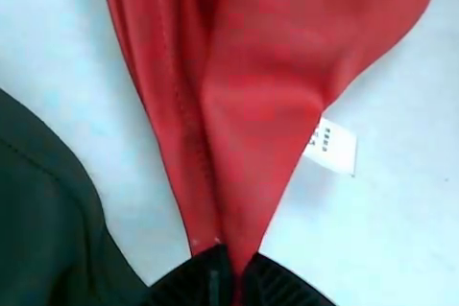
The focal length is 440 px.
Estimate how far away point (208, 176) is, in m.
0.135
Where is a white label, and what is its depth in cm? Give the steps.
Location: (331, 146)
Opposite edges: (326, 168), (346, 128)
Apparent size = √((346 - 326)² + (168 - 128)²) = 45 px
Physical size ≈ 1.4 cm
Distance from the camera = focal length · physical size / apparent size = 440 · 1.4 / 45 = 13.7 cm
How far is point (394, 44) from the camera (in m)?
0.127
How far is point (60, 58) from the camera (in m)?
0.136
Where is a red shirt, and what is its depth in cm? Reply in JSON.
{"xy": [260, 74], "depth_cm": 12.4}
